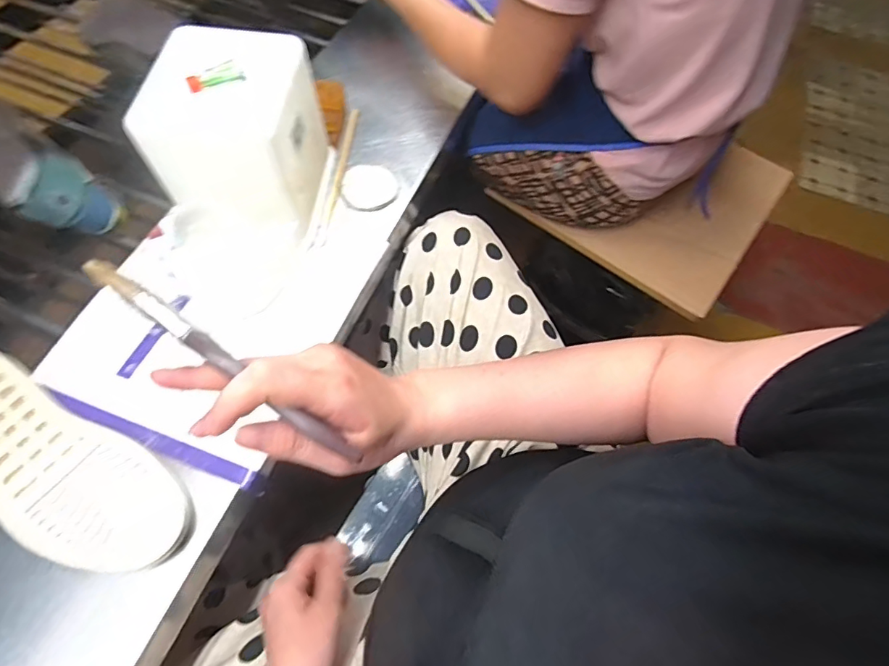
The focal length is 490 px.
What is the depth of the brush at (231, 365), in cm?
27.0
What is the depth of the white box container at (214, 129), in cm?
53.0
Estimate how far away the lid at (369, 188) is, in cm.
61.9
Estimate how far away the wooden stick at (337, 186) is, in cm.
62.6
